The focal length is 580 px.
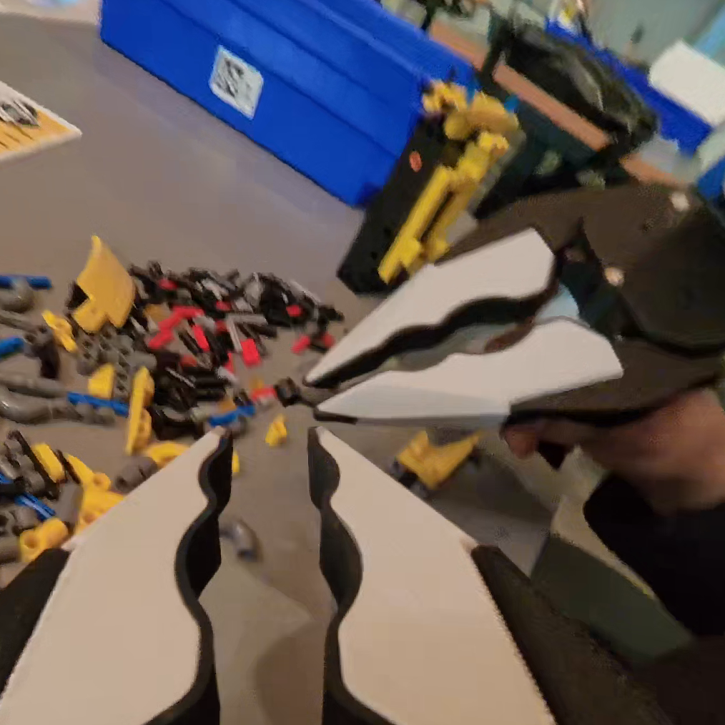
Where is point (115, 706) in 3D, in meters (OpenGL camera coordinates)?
(-0.029, -0.041, -0.058)

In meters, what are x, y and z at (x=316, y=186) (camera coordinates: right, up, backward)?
(-0.044, 0.139, -0.530)

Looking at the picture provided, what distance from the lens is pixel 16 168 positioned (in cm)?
32.5

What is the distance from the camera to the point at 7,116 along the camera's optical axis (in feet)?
1.189

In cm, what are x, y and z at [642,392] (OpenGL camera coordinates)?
(9.0, -1.4, -20.8)

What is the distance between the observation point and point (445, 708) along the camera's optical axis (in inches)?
2.52

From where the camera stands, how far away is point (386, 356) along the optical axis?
221 mm

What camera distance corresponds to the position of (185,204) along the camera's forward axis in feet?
1.289

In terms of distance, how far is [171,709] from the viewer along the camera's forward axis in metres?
0.059

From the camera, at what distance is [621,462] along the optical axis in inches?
10.94

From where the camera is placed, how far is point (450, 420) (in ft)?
0.676

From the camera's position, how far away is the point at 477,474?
32.2 cm

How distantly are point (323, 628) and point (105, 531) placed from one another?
13.0 centimetres
